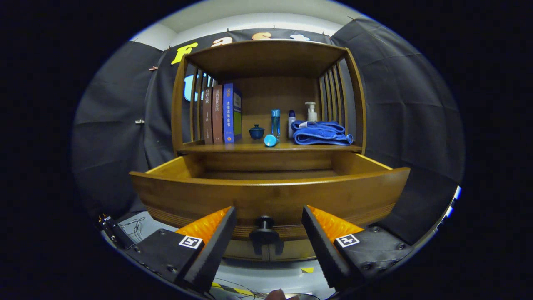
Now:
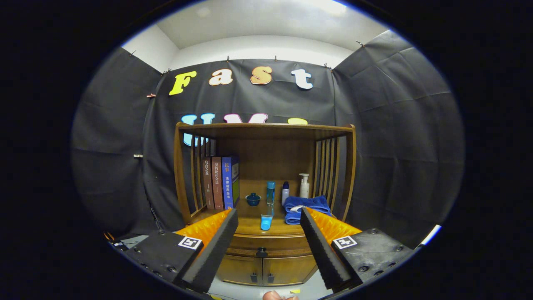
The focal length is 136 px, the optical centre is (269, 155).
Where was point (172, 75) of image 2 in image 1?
[173, 49]
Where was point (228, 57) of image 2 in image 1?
[228, 29]
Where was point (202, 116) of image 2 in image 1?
hidden
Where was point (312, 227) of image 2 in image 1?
on the gripper
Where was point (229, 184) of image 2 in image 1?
[230, 110]
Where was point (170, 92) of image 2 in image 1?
[172, 62]
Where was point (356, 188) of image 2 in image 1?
[367, 137]
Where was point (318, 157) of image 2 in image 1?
[323, 91]
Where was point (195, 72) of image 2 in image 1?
[196, 43]
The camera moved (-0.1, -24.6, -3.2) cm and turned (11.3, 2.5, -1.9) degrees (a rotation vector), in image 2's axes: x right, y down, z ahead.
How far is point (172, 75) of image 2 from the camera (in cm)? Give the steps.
Same point in image 1: (173, 49)
Lens distortion: too large to triangulate
Depth ≈ 107.0 cm
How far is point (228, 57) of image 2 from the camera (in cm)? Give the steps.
Same point in image 1: (228, 29)
Lens distortion: too large to triangulate
Depth ≈ 117.8 cm
